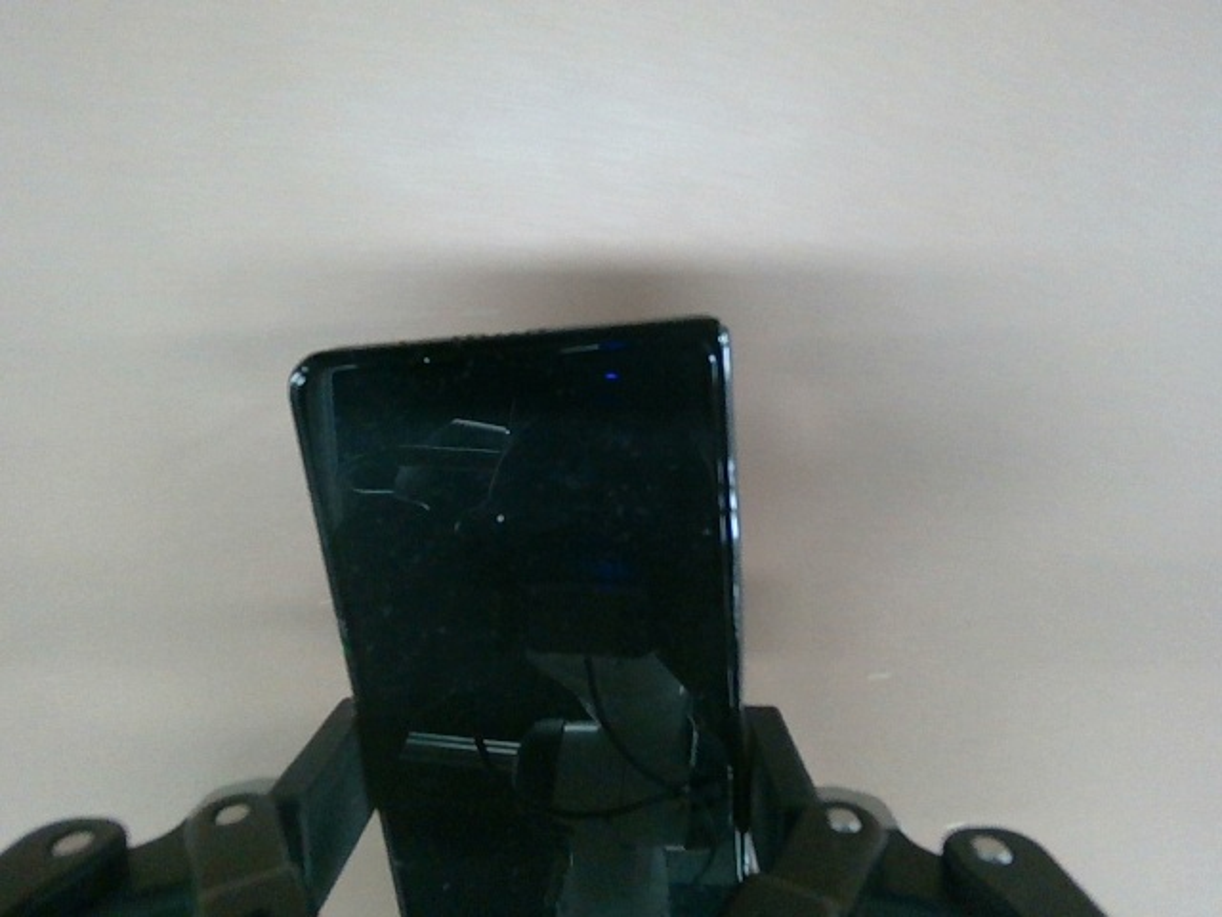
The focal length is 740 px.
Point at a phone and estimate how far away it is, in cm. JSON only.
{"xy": [524, 491], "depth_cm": 12.4}
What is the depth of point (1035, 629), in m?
0.221
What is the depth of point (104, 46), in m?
0.175
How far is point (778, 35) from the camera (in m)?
0.174
